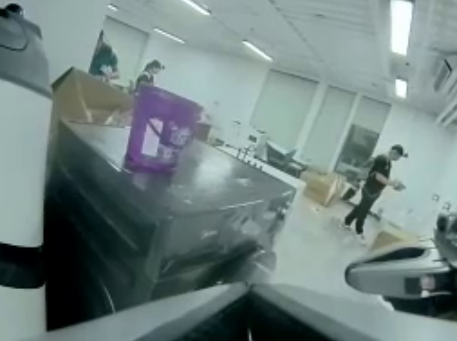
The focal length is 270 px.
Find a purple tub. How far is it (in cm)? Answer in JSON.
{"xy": [165, 119], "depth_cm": 59.4}
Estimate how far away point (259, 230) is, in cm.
72.8
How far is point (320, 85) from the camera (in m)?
4.948
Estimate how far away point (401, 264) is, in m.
0.239
